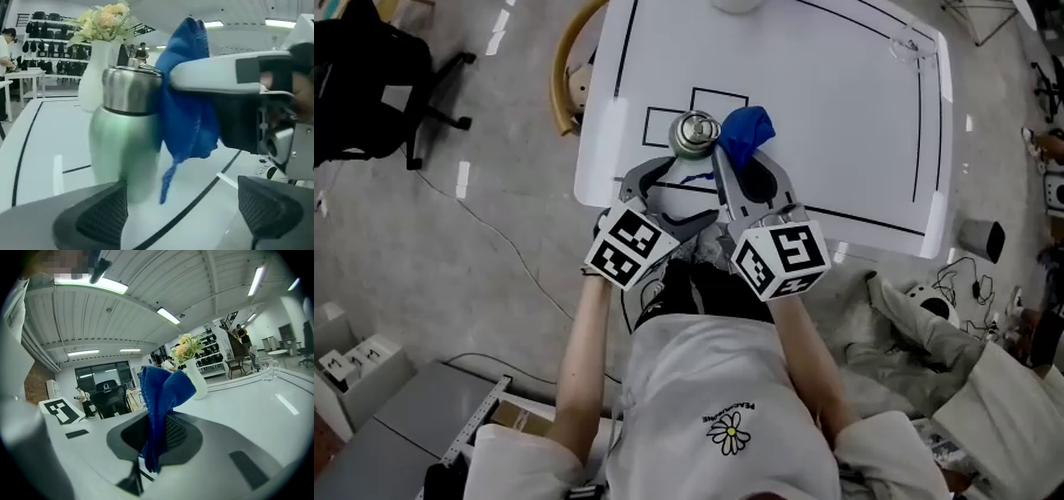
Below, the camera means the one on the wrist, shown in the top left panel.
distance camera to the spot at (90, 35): 10.3 inches
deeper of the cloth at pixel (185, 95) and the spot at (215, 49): The spot at (215, 49)
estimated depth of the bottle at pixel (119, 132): 3.8 inches
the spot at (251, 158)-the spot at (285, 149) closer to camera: The spot at (285, 149)
